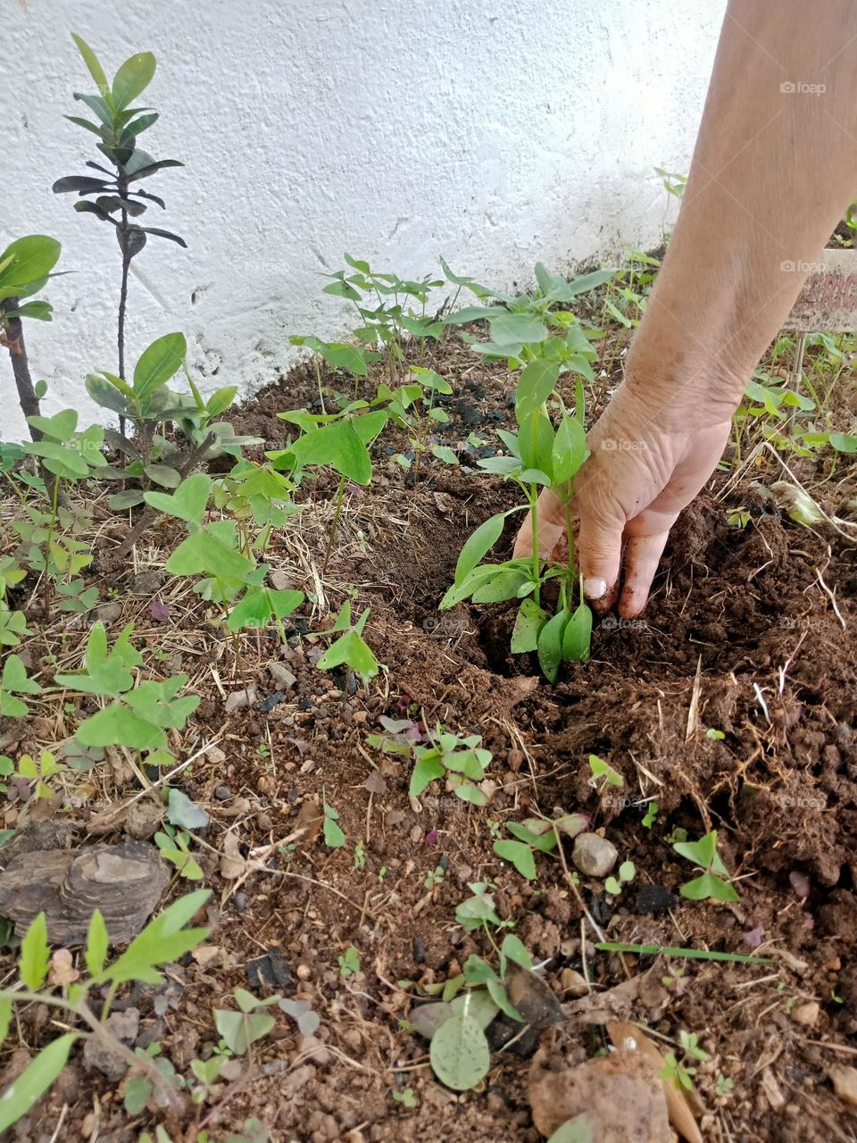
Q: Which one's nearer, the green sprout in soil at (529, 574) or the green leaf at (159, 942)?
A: The green leaf
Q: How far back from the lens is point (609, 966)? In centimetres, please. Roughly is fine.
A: About 53 centimetres
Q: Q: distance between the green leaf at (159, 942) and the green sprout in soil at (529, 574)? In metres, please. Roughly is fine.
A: About 0.35 metres
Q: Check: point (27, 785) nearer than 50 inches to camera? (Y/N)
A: Y
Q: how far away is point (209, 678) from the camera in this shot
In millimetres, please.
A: About 645 millimetres
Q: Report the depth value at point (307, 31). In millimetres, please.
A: About 811 millimetres
